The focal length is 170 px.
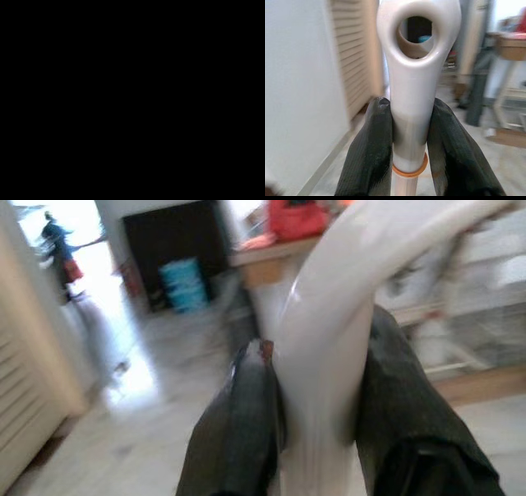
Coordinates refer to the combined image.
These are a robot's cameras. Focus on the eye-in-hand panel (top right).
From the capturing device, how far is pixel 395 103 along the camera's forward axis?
0.243 feet

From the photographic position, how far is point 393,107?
0.076 meters

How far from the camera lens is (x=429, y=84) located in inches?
2.63

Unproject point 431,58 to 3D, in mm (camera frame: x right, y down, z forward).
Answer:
(13, -14, 62)

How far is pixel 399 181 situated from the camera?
0.110 metres

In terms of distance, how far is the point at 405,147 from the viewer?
0.292 feet

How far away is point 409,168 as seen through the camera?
3.95 inches

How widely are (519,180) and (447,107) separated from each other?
45.92 inches

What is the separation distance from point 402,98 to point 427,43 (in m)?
0.025

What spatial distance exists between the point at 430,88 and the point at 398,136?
0.104 ft

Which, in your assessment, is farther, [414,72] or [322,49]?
[322,49]

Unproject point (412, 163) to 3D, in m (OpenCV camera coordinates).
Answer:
(0.009, 0.039, 0.098)

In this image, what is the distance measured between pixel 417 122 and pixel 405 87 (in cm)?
1.9

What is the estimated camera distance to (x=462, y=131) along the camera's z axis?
68 millimetres

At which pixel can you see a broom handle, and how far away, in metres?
(412, 102), 0.070 metres

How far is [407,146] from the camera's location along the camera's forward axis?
3.46 inches

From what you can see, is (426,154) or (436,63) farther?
(426,154)

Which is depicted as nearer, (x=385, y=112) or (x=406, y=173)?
(x=385, y=112)
